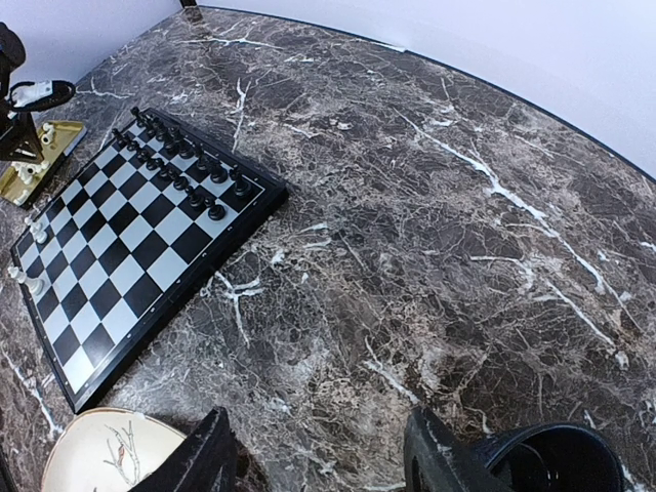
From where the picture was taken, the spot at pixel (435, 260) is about 0.27 metres away.
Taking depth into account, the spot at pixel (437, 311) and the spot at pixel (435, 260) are 0.04 metres apart.
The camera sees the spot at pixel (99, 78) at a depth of 0.57 metres.
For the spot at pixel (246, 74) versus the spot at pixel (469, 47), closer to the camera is the spot at pixel (469, 47).
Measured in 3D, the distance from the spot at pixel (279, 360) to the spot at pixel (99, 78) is 0.69 metres.
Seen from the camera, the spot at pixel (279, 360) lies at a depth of 0.25 metres.
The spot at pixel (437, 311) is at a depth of 0.25 metres.
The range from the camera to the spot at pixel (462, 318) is 0.24 metres.
